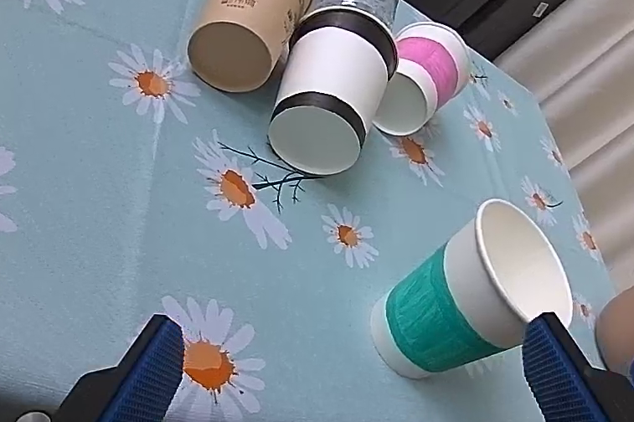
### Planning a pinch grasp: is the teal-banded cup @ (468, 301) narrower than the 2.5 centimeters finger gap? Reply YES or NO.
NO.

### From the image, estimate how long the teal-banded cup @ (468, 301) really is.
10.8 centimeters.

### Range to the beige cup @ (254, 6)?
27.2 centimeters.

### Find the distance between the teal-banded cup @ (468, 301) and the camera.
22.3 centimeters.

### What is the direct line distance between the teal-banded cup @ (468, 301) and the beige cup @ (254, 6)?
19.2 centimeters.

